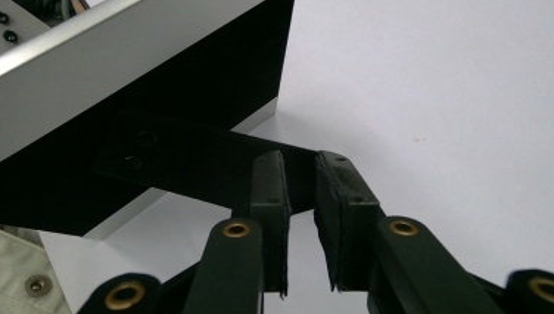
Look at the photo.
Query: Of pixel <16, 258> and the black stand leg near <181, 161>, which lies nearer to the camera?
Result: The black stand leg near <181, 161>, it seems.
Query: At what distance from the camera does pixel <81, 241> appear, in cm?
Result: It's about 21.4 cm away.
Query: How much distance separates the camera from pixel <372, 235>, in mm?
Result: Looks like 75 mm.
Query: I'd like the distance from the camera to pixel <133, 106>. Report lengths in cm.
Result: Depth: 13.3 cm.
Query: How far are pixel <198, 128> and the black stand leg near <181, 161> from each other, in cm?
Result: My estimate is 1.4 cm.
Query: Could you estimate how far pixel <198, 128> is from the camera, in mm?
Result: Close to 126 mm.
